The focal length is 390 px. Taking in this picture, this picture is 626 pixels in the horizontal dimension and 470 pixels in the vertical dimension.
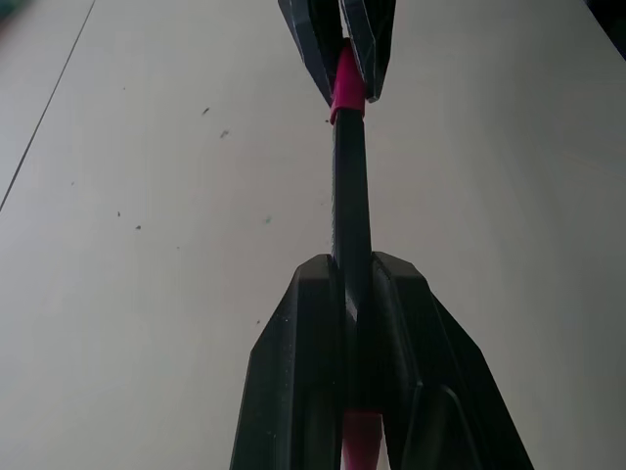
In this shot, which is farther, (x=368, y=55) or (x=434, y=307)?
(x=368, y=55)

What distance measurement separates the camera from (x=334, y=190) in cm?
10.0

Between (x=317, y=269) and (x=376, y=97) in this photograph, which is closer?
(x=317, y=269)

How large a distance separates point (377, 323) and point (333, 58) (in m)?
0.08

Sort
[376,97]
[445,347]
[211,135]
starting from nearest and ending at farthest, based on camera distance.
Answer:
[445,347], [376,97], [211,135]

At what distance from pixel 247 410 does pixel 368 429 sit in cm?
2.8

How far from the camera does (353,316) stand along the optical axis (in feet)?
0.26

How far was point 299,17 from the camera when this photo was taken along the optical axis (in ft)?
0.36

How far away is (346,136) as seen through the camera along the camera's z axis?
0.342 ft

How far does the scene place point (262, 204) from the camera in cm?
18.5

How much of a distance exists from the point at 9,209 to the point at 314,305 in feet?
0.84

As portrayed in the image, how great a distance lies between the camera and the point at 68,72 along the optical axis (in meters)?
0.31

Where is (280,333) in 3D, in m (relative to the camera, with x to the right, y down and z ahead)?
(-0.006, 0.017, 0.069)

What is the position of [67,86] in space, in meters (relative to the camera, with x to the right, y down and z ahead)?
(-0.194, -0.119, 0.301)

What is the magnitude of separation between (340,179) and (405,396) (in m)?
0.06

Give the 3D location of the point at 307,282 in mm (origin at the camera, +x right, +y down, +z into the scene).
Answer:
(-1, 9, 75)

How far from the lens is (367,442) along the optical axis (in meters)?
0.07

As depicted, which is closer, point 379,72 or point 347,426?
point 347,426

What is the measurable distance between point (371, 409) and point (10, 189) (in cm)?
28.2

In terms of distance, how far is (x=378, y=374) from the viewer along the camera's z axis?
2.93 inches

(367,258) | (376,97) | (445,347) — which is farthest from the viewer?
(376,97)

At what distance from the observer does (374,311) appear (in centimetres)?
8.0

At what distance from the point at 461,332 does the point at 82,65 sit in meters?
0.36
